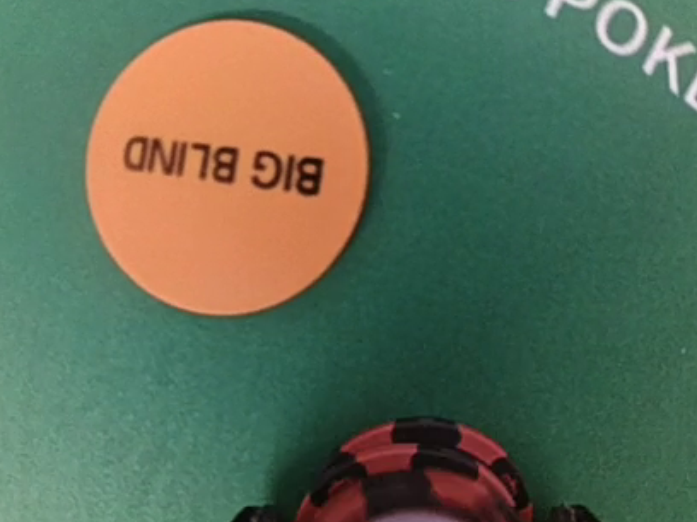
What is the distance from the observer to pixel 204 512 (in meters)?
0.10

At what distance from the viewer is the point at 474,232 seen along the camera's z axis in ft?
0.30

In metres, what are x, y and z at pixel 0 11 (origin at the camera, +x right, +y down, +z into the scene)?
(-0.073, -0.050, 0.098)

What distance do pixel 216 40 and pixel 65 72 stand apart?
0.03 m

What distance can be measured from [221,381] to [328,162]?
4.2 cm

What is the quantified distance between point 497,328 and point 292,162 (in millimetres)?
43

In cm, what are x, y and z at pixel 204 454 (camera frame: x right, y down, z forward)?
(-2.7, 3.5, 10.0)

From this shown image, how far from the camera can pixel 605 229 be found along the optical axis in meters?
0.09

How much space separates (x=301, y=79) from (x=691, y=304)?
0.08m

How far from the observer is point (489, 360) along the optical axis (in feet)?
0.31

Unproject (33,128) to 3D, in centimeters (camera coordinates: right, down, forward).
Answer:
(-6.1, -2.4, 9.8)

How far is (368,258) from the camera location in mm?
95

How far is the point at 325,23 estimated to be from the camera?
0.304 feet

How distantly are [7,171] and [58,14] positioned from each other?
3.2cm

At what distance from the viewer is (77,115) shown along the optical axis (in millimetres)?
97

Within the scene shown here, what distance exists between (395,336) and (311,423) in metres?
0.02

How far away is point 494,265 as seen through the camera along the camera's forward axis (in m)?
0.09

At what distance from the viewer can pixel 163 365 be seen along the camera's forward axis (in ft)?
0.33
